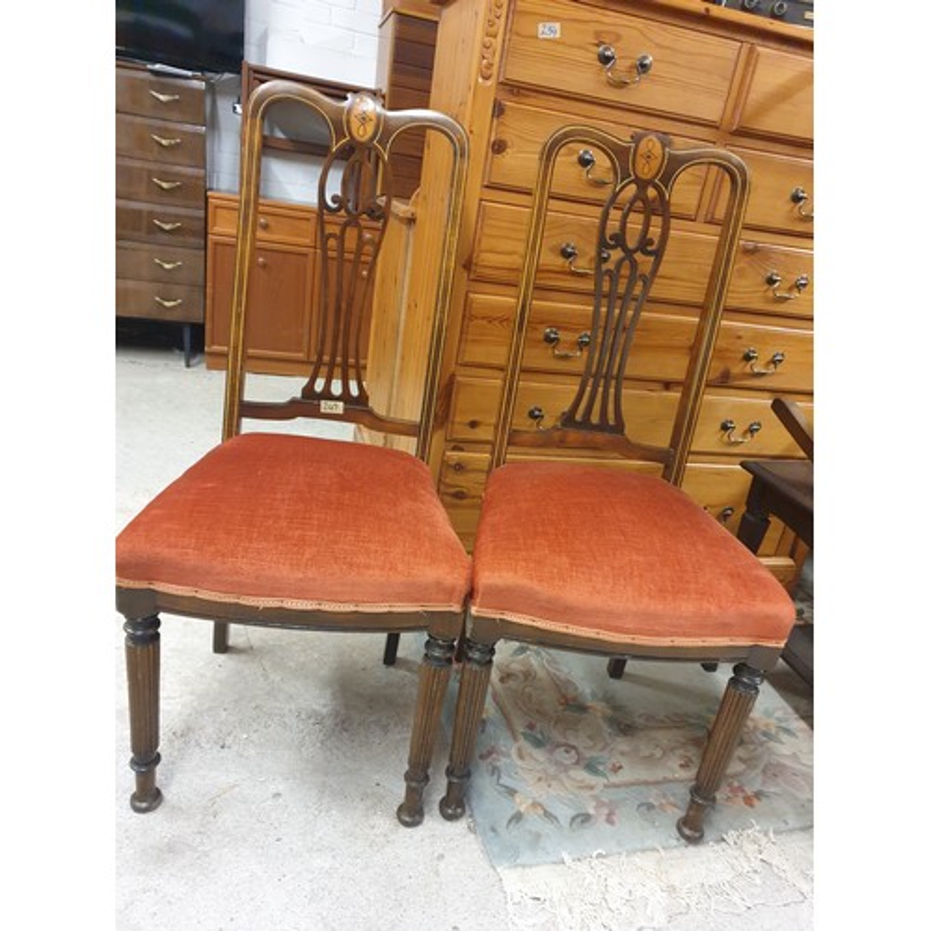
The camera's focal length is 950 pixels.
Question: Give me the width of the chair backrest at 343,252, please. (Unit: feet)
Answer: around 1.1 ft

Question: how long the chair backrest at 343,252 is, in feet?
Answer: around 1.6 ft

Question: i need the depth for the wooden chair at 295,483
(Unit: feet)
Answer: around 4.1 ft

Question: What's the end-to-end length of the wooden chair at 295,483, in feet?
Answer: around 3.1 ft

